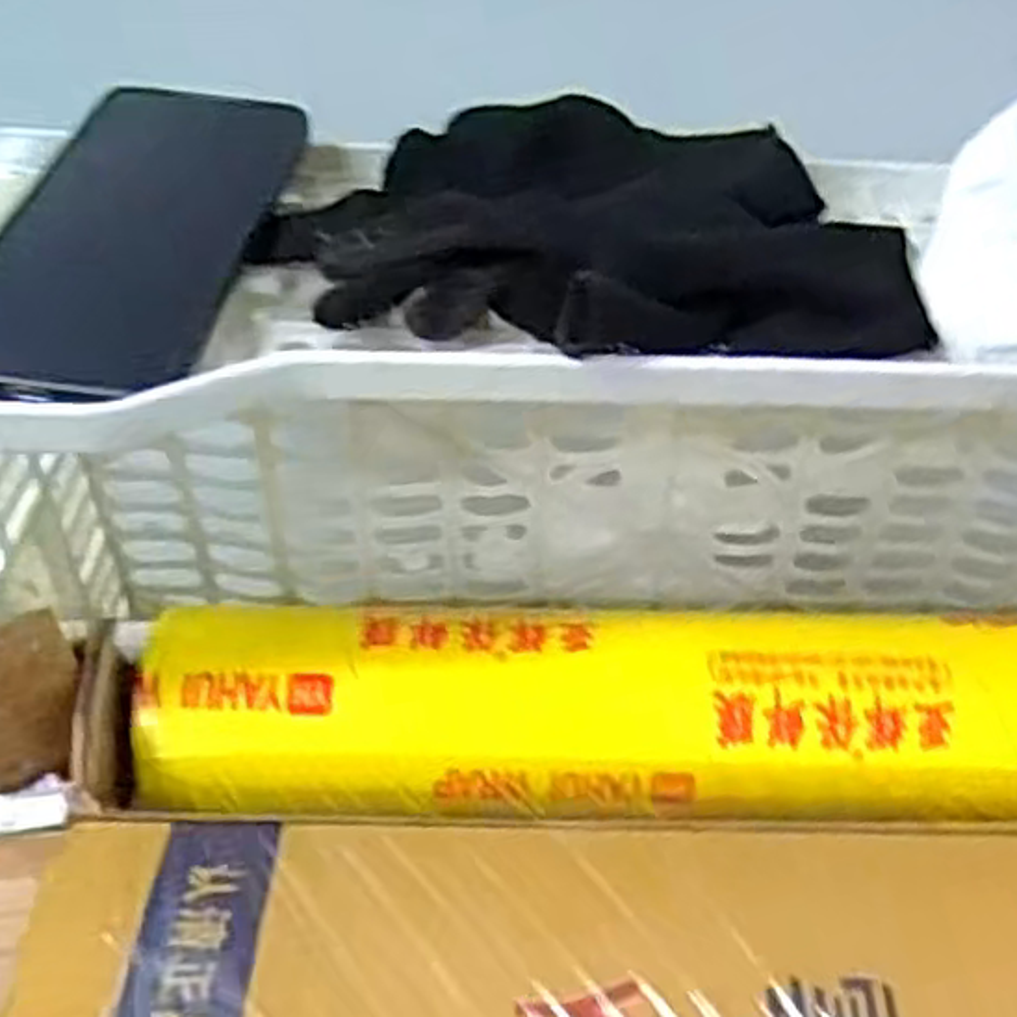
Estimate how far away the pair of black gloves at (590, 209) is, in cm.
36.3
